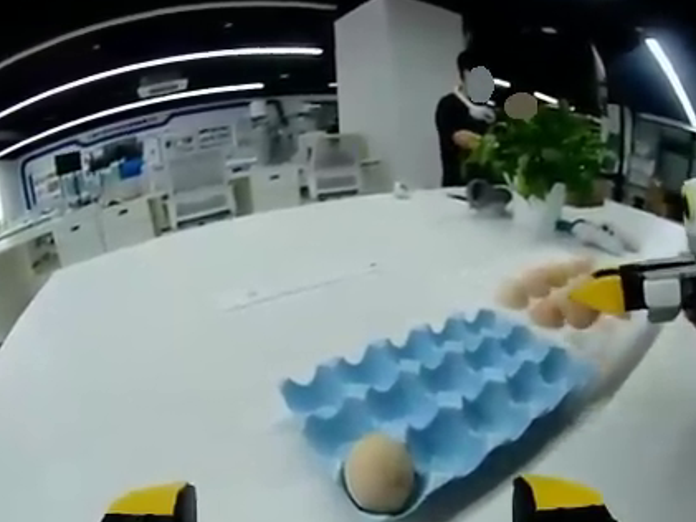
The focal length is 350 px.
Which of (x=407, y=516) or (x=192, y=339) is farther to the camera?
(x=192, y=339)

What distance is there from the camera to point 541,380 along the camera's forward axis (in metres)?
0.250

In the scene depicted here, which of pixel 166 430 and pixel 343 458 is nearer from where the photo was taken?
pixel 343 458

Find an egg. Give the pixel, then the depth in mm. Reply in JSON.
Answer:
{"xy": [379, 473], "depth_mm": 160}

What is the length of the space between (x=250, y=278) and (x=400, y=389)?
0.368 metres

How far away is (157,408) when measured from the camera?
0.271 meters

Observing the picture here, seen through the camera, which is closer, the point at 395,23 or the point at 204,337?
the point at 204,337

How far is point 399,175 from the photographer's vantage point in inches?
125.24

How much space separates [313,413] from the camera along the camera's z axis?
0.223 metres

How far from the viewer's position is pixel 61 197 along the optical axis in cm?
404.6

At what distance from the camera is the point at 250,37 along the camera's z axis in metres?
4.033

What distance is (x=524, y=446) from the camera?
0.697 ft

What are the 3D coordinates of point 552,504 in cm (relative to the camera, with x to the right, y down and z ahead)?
(6.0, 6.7, 7.0)

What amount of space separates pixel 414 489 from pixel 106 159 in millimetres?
5722

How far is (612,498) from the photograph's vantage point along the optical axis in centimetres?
14.9

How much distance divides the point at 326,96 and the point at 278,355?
6.785 m

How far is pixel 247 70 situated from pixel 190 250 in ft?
19.856

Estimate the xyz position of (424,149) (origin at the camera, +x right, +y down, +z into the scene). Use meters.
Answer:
(0.714, -1.087, 3.206)
